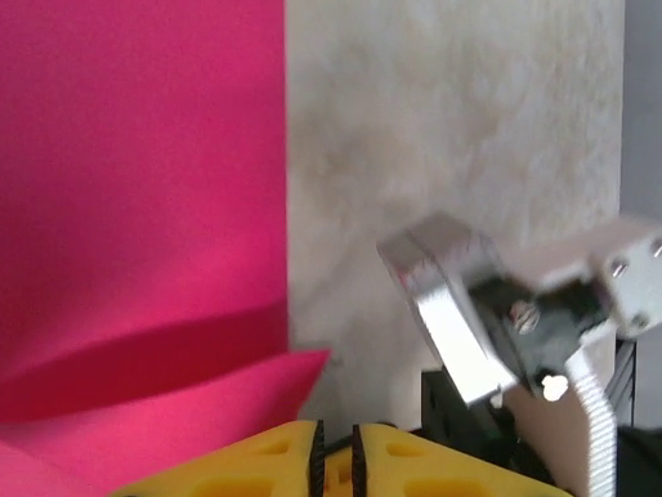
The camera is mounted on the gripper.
Comparing the spot at pixel (x=54, y=389) and the spot at pixel (x=353, y=191), the smaller distance from the camera belongs to the spot at pixel (x=54, y=389).
Looking at the spot at pixel (x=256, y=322) and the spot at pixel (x=415, y=171), the one further back is the spot at pixel (x=415, y=171).
The distance from the camera to the spot at pixel (x=625, y=102) is 55cm.
The camera is separated from the spot at pixel (x=242, y=407) by 15cm.
The estimated depth of the spot at pixel (x=274, y=147) from the camera is 16cm.
